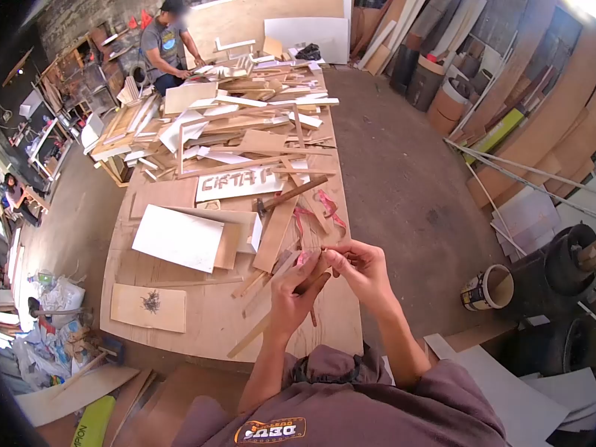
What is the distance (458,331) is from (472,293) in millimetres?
295

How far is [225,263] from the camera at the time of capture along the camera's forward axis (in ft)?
2.764

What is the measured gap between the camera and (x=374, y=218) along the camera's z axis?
1870 millimetres

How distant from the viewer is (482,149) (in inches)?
65.95

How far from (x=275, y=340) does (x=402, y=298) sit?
4.544 feet

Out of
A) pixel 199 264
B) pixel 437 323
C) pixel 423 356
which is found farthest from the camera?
pixel 437 323

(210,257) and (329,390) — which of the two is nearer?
(329,390)

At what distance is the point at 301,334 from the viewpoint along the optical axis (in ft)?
2.404

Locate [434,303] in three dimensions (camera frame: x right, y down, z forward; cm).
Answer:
(96.7, 59.0, 135.4)

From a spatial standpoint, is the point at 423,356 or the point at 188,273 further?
the point at 188,273

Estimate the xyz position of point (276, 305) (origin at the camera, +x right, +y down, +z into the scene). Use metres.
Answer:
(-0.036, 0.133, 0.354)

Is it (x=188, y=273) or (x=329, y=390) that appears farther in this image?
(x=188, y=273)

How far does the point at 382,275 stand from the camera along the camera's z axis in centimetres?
32.0

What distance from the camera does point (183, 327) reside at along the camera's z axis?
73.7cm

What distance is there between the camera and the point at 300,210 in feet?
3.081

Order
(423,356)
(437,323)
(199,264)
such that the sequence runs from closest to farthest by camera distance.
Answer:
(423,356), (199,264), (437,323)

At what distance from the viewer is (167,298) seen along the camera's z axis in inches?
30.55

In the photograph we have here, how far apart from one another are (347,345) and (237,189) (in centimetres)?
76.9

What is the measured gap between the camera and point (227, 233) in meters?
0.866

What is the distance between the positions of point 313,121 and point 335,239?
2.098ft

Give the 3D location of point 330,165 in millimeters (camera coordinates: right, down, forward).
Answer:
(152, -273, 1045)

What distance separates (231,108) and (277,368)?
1.198 meters

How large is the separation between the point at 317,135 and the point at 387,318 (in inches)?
40.23
